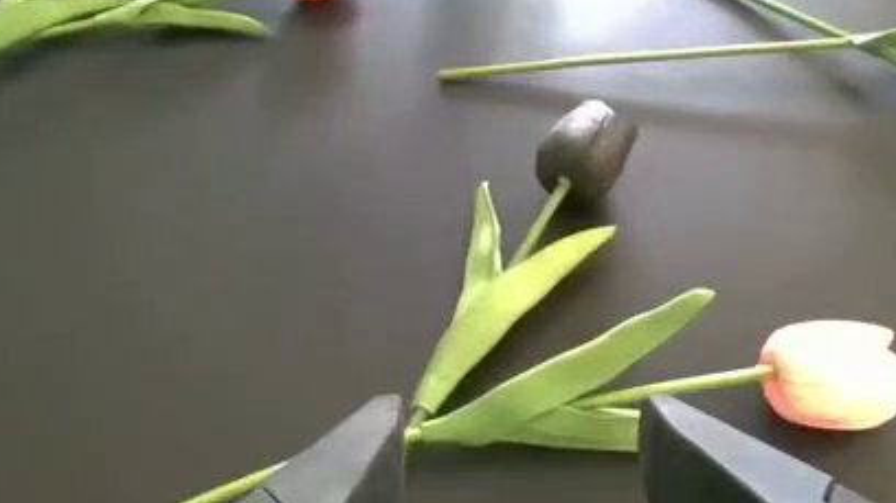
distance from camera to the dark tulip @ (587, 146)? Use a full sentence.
Judging by eye, the dark tulip @ (587, 146) is 0.28 m from the camera.
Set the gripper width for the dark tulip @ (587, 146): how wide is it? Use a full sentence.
To grasp the dark tulip @ (587, 146), the gripper must open about 0.03 m.
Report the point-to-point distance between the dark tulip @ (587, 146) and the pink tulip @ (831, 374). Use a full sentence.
The Euclidean distance from the dark tulip @ (587, 146) to the pink tulip @ (831, 374) measures 0.12 m.
